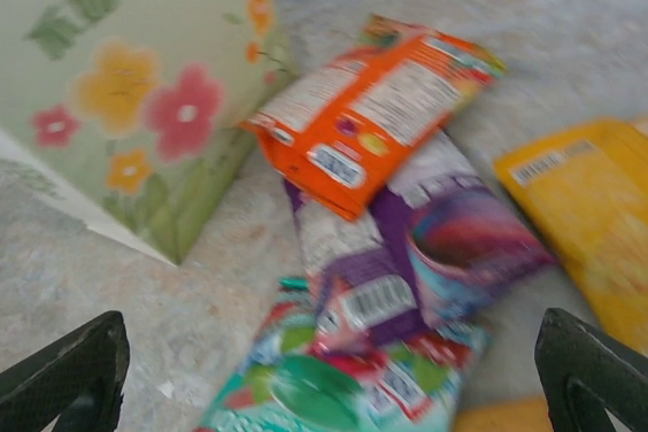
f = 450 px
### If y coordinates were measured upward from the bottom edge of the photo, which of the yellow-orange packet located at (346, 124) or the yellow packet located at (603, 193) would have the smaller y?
the yellow packet

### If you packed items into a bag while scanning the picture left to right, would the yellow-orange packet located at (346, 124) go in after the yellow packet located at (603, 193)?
no

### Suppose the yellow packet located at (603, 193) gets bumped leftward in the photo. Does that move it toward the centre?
yes

